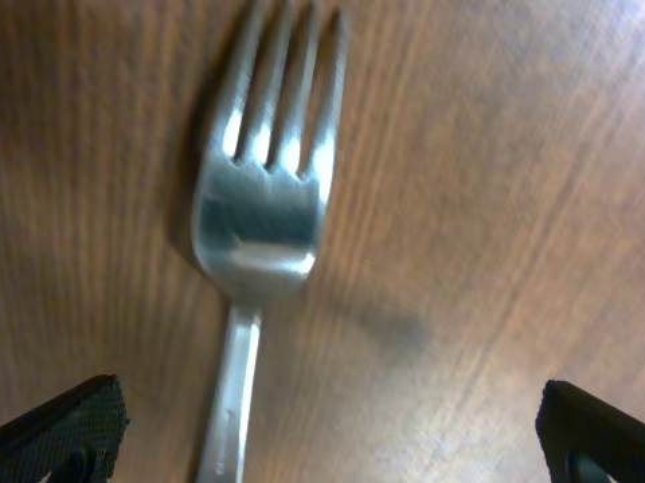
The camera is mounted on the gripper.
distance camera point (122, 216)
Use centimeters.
11.0cm
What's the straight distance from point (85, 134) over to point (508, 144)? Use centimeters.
9.7cm
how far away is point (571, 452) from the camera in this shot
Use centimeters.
8.2cm
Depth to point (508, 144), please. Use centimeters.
9.8cm
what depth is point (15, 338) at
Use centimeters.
13.0cm
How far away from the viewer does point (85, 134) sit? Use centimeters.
10.0cm
